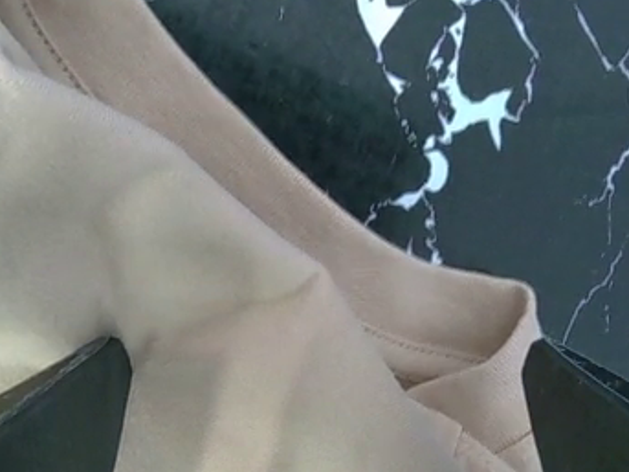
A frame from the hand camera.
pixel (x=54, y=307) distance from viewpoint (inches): 5
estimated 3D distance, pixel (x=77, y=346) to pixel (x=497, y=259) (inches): 4
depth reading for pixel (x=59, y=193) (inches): 5
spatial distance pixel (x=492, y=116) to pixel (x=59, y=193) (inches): 4
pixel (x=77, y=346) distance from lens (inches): 5
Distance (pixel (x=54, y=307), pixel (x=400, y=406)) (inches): 3
